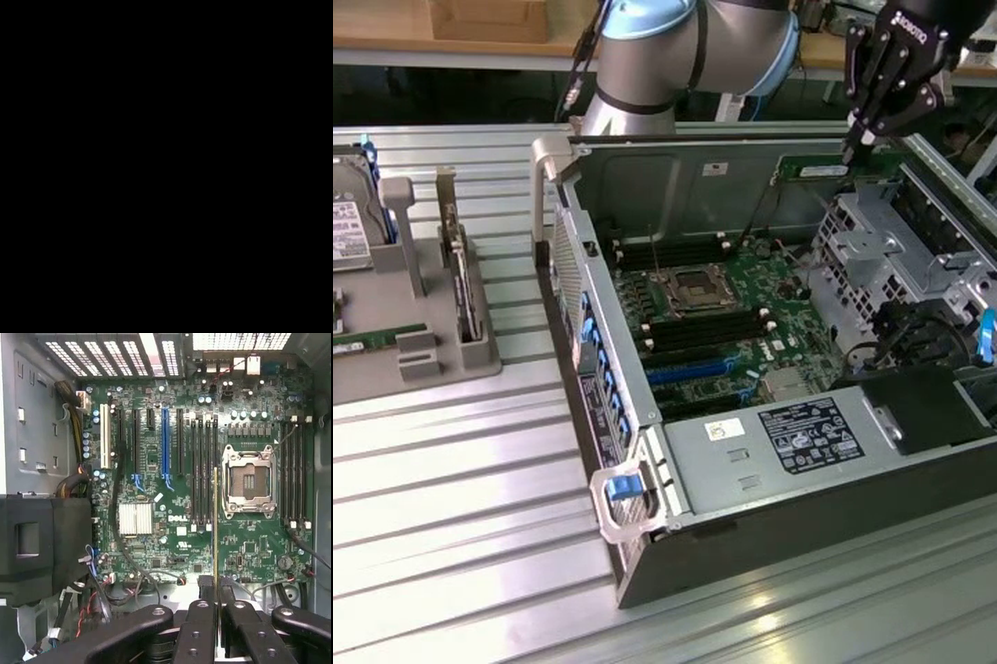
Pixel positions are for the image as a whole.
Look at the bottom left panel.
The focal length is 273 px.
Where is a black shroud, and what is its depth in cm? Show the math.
Pixel: (30, 539)
Opposite edges: (36, 498), (36, 601)
Apparent span = 601 − 498 = 103 px
Physical span ≈ 9.9 cm
Depth = focal length × physical span / apparent span = 273 × 9.9 / 103 = 26.2 cm
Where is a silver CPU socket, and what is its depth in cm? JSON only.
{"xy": [251, 482], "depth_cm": 38.1}
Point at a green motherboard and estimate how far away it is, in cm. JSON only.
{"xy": [174, 513], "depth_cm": 38.5}
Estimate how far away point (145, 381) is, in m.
0.378
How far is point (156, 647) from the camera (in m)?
0.096
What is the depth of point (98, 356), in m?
0.311
